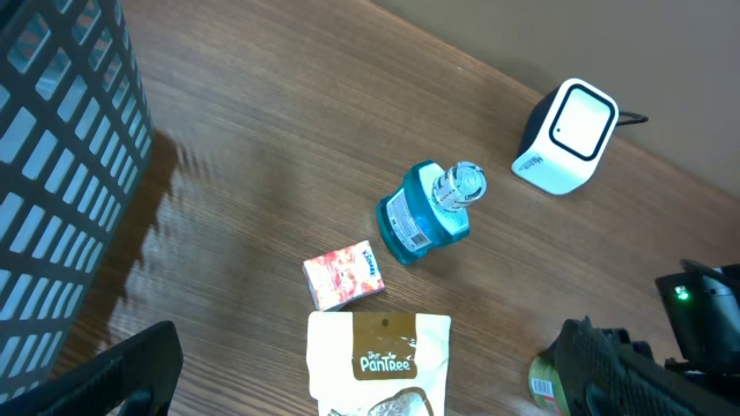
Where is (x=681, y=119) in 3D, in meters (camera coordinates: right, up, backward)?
(0.446, 0.128, -0.532)

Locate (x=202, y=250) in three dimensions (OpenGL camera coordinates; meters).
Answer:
(-0.171, -0.042, -0.381)

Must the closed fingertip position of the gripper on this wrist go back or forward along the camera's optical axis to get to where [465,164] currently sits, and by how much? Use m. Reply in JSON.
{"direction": "forward", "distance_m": 0.188}

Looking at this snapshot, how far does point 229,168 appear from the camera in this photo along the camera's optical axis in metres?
0.41

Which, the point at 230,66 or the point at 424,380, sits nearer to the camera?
the point at 424,380

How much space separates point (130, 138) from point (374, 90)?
293mm

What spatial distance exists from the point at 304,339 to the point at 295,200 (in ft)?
0.49

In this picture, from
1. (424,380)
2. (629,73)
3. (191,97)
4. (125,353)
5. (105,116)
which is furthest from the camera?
(629,73)

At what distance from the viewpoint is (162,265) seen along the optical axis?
367mm

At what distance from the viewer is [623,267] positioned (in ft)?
1.69

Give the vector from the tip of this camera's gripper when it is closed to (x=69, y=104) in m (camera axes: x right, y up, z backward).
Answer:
(-0.166, 0.092, -0.111)

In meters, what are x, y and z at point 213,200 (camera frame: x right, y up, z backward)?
(-0.167, 0.009, -0.398)

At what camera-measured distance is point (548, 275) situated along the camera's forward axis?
0.48 metres

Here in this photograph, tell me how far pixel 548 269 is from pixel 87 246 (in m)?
0.49

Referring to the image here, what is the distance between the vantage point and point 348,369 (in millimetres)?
352

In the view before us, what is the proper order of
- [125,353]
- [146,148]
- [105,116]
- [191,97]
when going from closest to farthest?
[125,353]
[105,116]
[146,148]
[191,97]

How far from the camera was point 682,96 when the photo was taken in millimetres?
502

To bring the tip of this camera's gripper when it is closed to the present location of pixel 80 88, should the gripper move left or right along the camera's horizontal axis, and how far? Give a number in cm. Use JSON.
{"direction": "left", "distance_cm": 16.5}

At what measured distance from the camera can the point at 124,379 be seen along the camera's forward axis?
0.07m

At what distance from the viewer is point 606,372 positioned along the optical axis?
0.08m

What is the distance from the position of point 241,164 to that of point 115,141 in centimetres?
14.7

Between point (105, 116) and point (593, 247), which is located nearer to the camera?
point (105, 116)

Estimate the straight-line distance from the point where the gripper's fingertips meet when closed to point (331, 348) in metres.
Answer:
0.28

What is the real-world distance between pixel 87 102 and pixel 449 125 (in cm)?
40.0

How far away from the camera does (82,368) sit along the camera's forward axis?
0.07 metres

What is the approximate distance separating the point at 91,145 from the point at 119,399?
230mm

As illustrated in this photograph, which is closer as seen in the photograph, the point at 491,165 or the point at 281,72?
the point at 281,72
